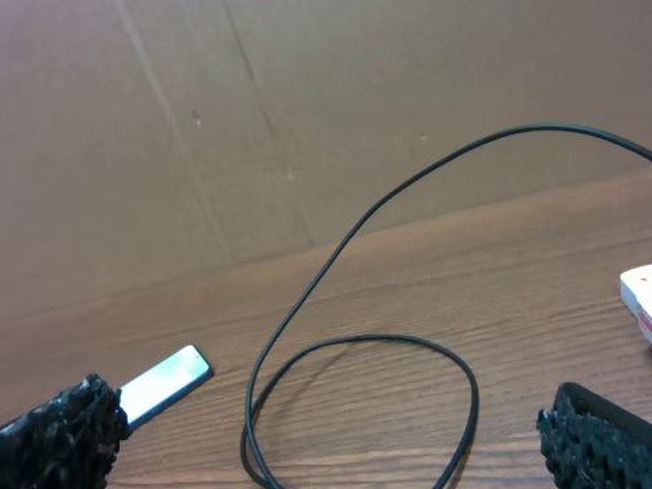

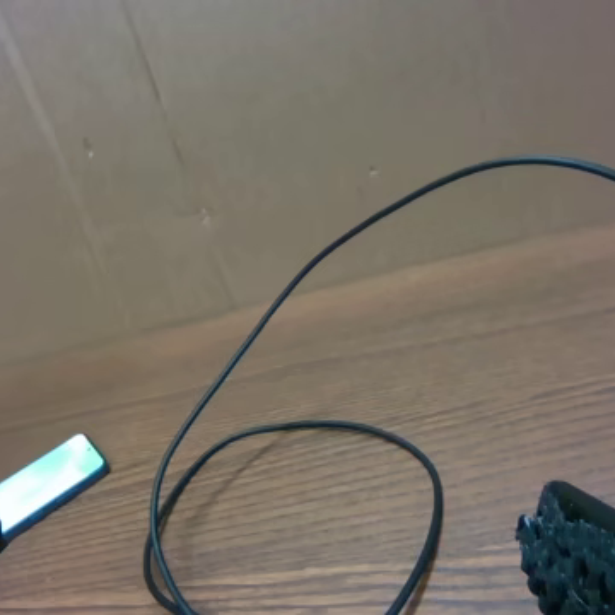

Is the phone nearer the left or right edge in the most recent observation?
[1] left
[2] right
[1]
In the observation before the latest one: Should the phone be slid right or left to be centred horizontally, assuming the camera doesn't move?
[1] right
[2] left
[1]
